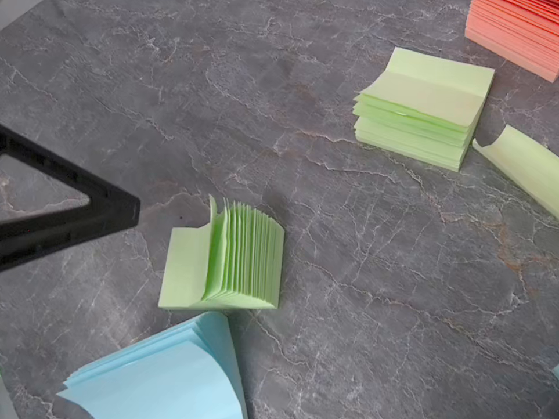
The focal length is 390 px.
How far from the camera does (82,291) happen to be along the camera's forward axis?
31.2 centimetres

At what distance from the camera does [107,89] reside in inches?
15.79

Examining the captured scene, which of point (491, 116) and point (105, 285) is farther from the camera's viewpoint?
point (105, 285)

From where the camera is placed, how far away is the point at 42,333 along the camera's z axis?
12.06 inches

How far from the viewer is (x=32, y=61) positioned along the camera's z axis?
452mm

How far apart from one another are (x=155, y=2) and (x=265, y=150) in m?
0.22

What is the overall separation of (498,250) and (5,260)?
0.856 ft

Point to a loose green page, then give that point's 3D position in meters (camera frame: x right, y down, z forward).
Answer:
(539, 177), at (0.172, -0.020, 0.235)

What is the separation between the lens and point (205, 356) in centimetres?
22.4

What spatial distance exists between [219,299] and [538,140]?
0.24 metres

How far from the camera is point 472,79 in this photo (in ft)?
0.88

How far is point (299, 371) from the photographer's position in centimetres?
23.5

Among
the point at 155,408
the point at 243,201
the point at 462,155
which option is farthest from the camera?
the point at 243,201

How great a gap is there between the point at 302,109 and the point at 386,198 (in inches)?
4.08

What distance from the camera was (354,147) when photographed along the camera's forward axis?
294 millimetres

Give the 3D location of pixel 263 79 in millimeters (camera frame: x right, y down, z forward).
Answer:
(-8, -101, 351)

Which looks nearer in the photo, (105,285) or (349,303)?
(349,303)

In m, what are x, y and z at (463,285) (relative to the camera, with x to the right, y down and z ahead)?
(0.115, 0.044, 0.225)
